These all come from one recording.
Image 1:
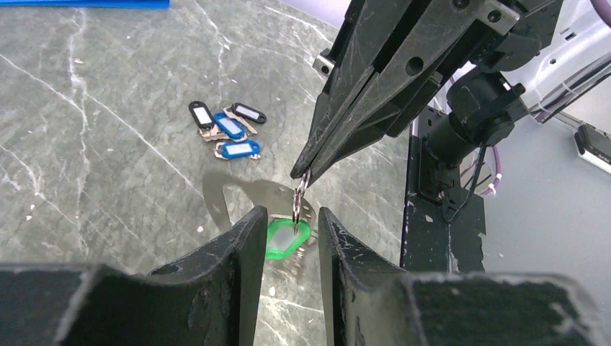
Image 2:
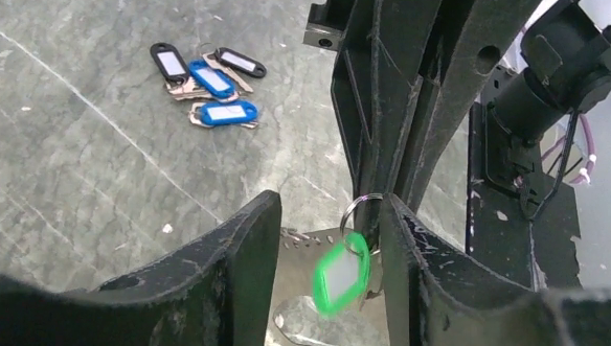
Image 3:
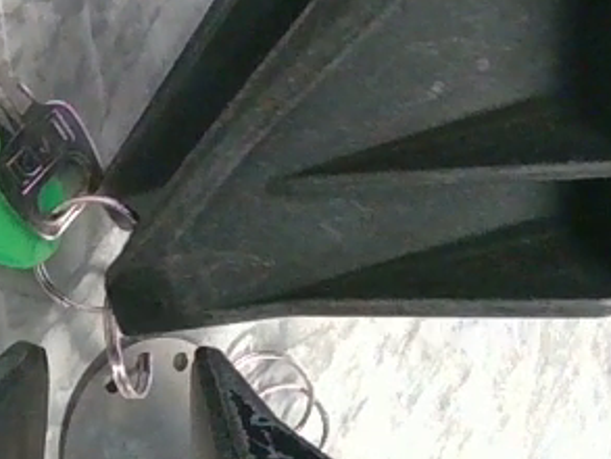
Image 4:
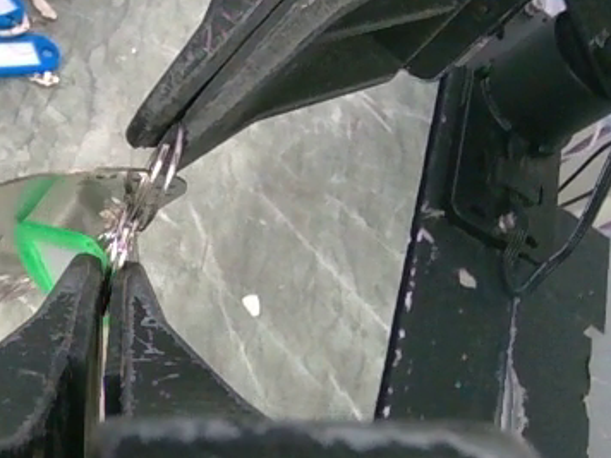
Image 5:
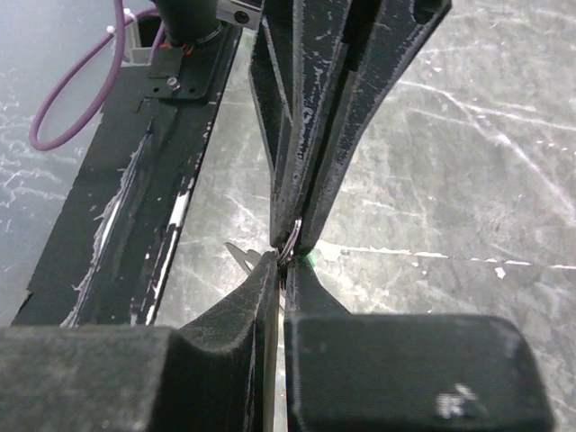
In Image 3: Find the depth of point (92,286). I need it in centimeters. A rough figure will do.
17 cm
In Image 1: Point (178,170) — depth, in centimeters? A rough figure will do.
34 cm
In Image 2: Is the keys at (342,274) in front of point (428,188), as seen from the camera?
yes
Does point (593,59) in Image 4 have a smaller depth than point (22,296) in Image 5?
no
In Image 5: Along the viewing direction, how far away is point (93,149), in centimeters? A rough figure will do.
39 cm
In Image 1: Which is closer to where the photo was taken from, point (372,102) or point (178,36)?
point (372,102)
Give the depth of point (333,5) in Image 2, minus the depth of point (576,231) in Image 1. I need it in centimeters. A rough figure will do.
-31 cm
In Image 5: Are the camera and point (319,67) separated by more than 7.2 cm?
yes
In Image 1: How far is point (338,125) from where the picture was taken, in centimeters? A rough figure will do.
16 cm
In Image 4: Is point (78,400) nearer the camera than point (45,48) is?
yes
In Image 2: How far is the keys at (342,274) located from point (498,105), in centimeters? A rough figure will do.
37 cm
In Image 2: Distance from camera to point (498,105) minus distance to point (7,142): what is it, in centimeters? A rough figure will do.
15 cm
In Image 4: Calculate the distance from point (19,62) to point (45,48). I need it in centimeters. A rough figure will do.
2 cm
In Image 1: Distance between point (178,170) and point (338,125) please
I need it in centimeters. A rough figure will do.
24 cm
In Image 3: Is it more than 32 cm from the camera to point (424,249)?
no
